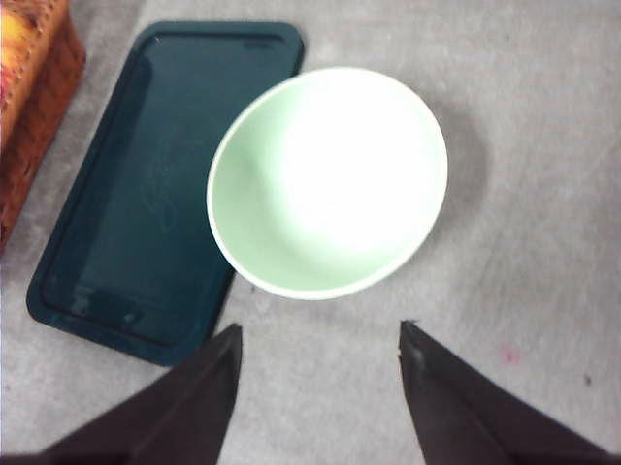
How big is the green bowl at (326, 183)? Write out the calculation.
True span ≈ 13.8 cm
Edge pixels: (215, 239), (439, 127)
Apparent span = √((439 - 215)² + (239 - 127)²) = 250 px
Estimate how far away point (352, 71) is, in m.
0.26
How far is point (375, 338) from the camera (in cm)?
26.1
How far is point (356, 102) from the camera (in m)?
0.28
